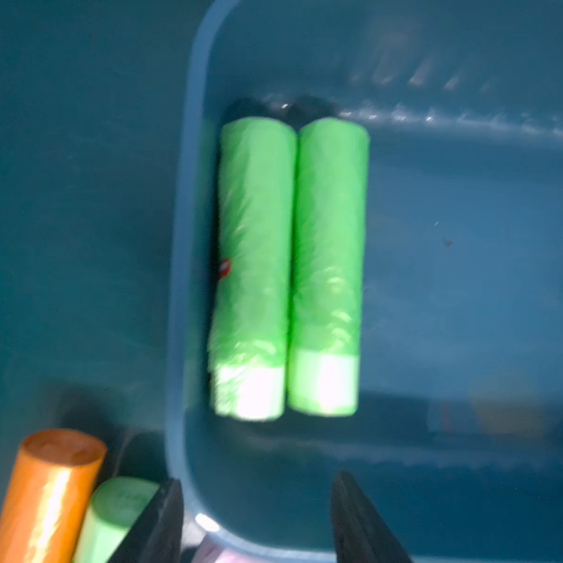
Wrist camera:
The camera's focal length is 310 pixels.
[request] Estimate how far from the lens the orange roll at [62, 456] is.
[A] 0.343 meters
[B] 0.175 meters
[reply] B
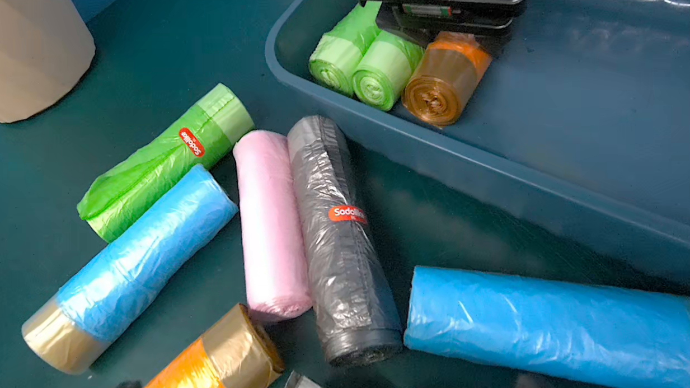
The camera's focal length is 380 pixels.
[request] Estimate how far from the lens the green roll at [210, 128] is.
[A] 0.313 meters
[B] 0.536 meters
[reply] A
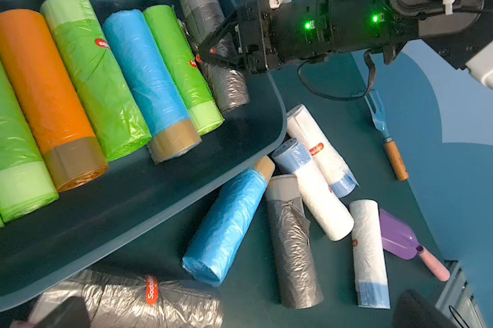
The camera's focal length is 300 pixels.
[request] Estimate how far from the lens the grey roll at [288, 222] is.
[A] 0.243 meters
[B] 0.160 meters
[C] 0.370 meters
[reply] C
